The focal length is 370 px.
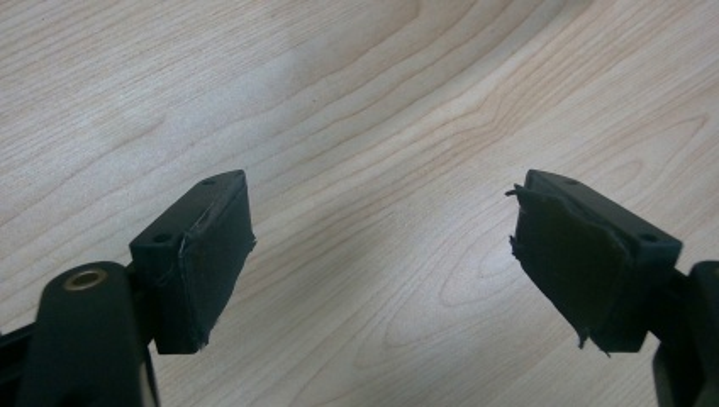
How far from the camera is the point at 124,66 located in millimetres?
152

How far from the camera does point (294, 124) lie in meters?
0.159

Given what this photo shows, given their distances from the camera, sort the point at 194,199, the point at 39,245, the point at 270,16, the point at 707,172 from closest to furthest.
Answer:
the point at 194,199
the point at 39,245
the point at 270,16
the point at 707,172

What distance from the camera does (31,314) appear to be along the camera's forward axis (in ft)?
0.443

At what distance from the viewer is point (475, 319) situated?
0.158m

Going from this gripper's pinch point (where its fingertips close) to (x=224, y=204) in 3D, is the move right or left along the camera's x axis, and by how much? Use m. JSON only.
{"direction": "left", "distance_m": 0.043}

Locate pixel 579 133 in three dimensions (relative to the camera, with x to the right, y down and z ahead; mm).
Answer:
(108, -34, 178)

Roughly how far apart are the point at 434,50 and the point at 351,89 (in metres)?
0.046

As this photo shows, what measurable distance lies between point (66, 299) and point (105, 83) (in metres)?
0.121

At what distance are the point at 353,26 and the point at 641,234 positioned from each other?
14.5 cm

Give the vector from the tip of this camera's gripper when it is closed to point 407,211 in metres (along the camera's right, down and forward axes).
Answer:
(0.011, -0.003, 0.048)

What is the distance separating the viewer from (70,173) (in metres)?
0.143

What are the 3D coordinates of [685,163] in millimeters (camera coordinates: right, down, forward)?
(167, -20, 185)

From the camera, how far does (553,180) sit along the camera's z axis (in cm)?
9.4

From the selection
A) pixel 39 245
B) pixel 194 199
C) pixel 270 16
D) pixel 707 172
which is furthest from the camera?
pixel 707 172

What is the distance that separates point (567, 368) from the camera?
161mm

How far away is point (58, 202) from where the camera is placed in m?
0.141

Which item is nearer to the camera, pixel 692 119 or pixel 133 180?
pixel 133 180

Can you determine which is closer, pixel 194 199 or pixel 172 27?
pixel 194 199

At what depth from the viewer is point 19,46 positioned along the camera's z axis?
0.147m

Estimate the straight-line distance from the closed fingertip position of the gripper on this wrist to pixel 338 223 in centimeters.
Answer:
4.7

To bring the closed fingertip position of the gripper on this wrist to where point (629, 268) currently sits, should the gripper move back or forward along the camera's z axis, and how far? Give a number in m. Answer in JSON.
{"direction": "back", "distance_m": 0.045}

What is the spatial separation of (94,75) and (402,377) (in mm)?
178

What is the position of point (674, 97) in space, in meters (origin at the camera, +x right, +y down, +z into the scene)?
(0.165, -0.055, 0.189)

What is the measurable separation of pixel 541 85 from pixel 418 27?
67 mm

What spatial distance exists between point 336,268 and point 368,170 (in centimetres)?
4.4

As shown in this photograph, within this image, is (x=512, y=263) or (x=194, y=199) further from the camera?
(x=512, y=263)
